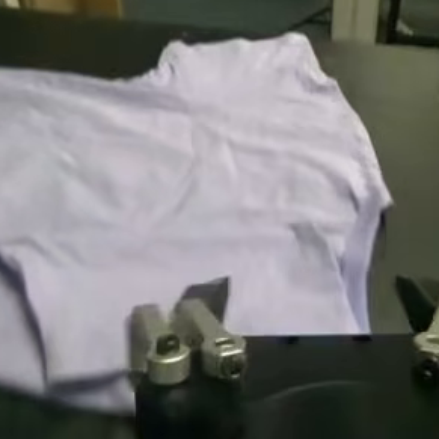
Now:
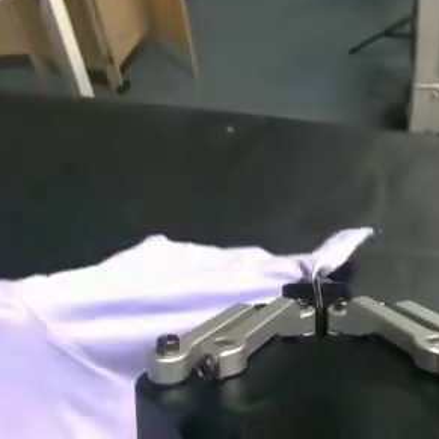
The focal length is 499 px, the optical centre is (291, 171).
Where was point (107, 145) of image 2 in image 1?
[89, 40]
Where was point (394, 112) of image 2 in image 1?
hidden
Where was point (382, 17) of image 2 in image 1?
[305, 6]
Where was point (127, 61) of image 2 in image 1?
hidden
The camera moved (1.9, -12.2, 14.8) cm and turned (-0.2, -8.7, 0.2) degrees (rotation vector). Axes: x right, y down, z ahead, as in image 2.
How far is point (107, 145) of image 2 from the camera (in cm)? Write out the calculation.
Match in image 1: (89, 40)
Lens distortion: small
Without the rotation = (89, 40) rotated by (0.2, 8.7, -0.2) degrees = (172, 45)
Parallax in y = 45 − 145 = -100 px
Pixels from centre = 45 − 171 = -126 px
Depth = (focal length × move down − pixels from centre × move ahead) ÷ parallax = (499 × (-12.2) − (-126) × 14.8) ÷ (-100) = (-6087.8 − (-1864.8)) ÷ (-100) = -4223 ÷ (-100) = 42.2 cm
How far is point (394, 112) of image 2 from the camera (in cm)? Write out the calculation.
Match in image 1: hidden, so can't triangulate
Depth by eye ≈ 190.3 cm
